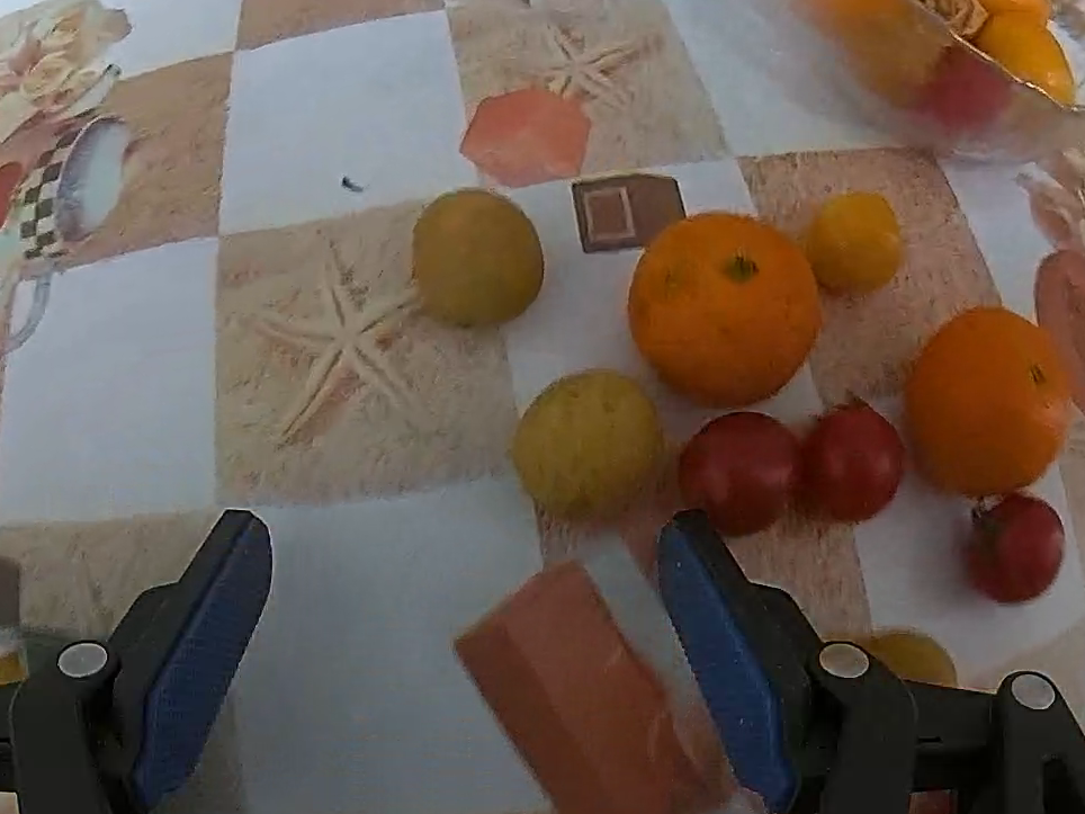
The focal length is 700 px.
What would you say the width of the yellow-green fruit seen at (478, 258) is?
2.5 centimeters.
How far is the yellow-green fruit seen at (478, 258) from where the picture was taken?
12.8 centimeters.
